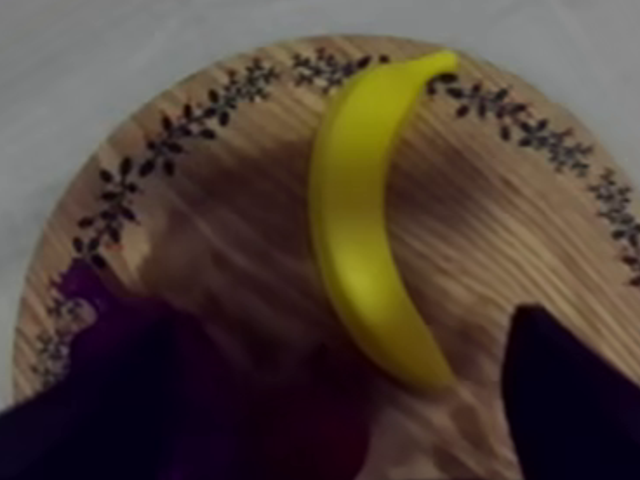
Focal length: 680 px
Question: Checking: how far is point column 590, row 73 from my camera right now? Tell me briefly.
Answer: Looks like 12.6 inches.

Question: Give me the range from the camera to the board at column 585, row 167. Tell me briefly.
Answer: 11.8 inches from the camera.

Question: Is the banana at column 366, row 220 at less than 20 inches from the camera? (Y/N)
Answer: Y

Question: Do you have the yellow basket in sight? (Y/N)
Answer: N

